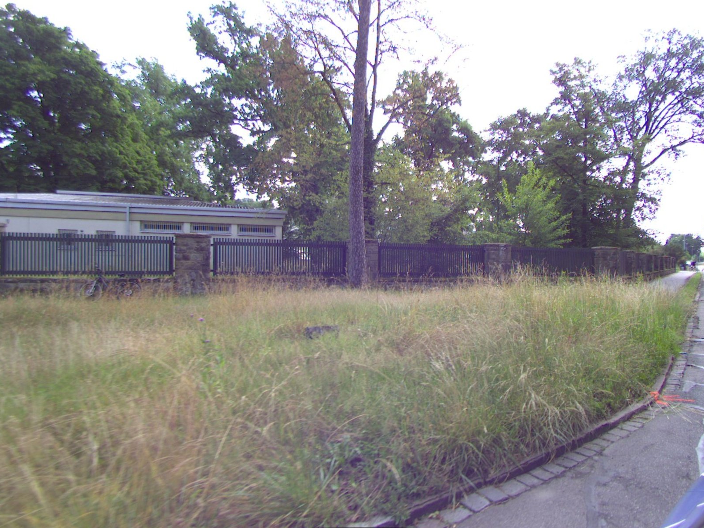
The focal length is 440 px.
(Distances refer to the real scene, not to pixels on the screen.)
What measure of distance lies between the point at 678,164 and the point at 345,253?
43.3 metres

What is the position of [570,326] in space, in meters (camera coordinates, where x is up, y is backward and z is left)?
(-0.89, -6.39, -3.24)

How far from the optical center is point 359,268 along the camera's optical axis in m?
15.5

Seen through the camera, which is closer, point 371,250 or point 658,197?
point 371,250

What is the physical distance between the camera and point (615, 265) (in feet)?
65.8

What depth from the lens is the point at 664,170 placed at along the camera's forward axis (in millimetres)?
42429

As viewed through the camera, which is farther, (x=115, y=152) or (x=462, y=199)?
(x=115, y=152)

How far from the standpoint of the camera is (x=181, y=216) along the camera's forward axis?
906 inches

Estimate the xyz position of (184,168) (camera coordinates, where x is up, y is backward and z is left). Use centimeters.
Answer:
(925, -4452, 1685)

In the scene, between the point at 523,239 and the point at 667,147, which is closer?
the point at 523,239

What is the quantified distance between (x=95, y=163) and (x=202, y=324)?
3118 centimetres

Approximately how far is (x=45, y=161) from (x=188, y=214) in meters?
16.1

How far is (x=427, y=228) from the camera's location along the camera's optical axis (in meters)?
20.1

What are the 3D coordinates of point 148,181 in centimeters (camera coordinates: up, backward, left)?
(601, -3341, 1533)

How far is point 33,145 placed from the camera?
30.1m

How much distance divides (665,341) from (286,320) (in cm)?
572

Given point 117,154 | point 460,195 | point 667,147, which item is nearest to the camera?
point 460,195

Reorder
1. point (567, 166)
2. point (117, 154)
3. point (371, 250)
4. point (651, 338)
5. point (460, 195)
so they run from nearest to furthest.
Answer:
point (651, 338), point (371, 250), point (460, 195), point (567, 166), point (117, 154)

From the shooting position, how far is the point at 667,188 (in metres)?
43.3

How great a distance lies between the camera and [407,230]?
2248cm

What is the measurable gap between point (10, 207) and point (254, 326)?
20.8 m

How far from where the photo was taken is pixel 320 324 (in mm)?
6400

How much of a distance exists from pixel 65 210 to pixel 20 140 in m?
11.9
